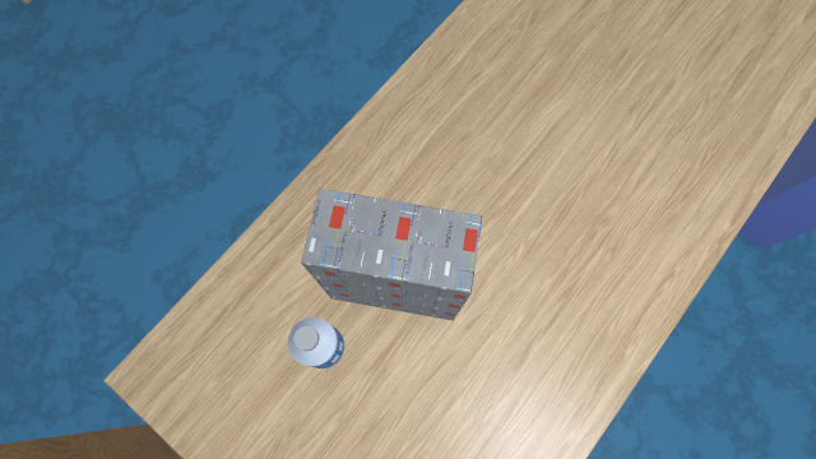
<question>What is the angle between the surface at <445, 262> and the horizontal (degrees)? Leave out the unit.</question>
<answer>0</answer>
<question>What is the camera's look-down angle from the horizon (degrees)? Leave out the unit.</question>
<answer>73</answer>
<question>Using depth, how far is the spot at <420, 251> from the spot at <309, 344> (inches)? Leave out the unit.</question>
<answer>8</answer>
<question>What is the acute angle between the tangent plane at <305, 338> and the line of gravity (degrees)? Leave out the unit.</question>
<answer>90</answer>
